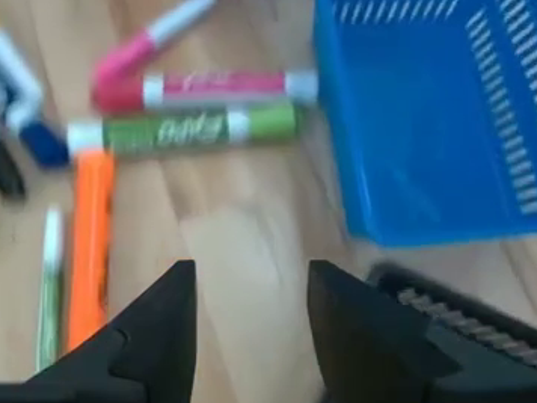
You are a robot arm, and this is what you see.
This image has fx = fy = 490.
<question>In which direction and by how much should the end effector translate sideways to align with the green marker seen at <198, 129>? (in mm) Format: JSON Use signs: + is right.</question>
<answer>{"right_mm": -15}</answer>
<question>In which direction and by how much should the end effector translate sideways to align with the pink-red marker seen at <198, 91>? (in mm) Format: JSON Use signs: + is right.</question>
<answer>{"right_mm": -15}</answer>
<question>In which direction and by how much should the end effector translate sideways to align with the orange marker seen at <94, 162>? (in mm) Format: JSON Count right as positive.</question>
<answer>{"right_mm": -67}</answer>
